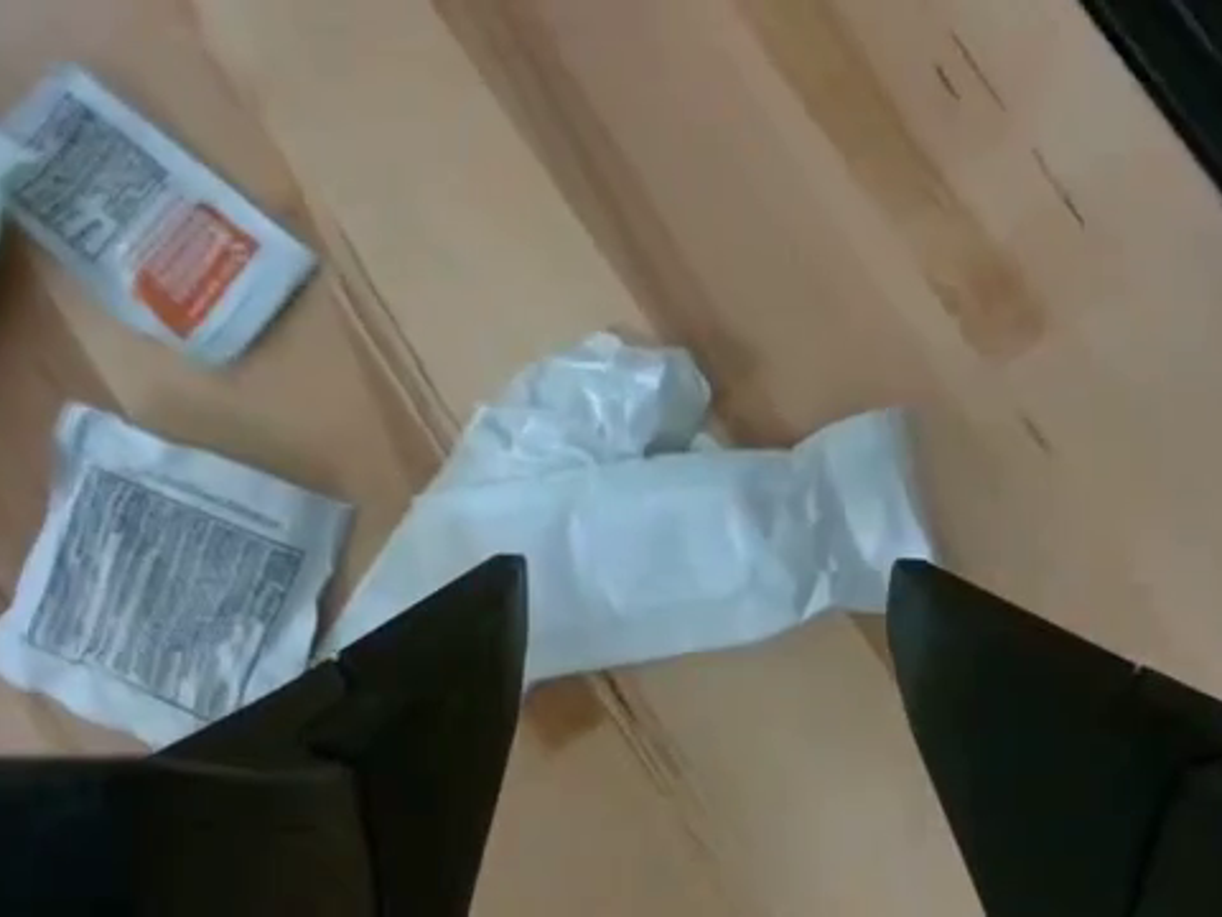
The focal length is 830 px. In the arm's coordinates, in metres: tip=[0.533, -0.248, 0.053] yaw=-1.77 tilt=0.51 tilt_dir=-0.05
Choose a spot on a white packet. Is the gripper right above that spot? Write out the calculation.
White packet: pixel (668, 541)
Going straight down, the gripper lands at: (724, 607)
Gap right in the image ≈ -0.009 m
Gap up in the image ≈ 0.010 m
Image right, in the arm's axes = (cos(yaw), sin(yaw)) = (cos(-1.77), sin(-1.77)) = (-0.198, -0.980)
Image up, in the arm's axes = (-sin(yaw), cos(yaw)) = (0.980, -0.198)
Move = gap right · image right + gap up · image up = -0.009 · (-0.198, -0.980) + 0.010 · (0.980, -0.198) = (0.012, 0.007) m
Goal = tip + move = (0.533, -0.248) + (0.012, 0.007) = (0.545, -0.241) m
Distance to move = √(0.012² + 0.007²) = 0.014 m
Lined up (within 0.02 m)? 0.014 < 0.02, so yes
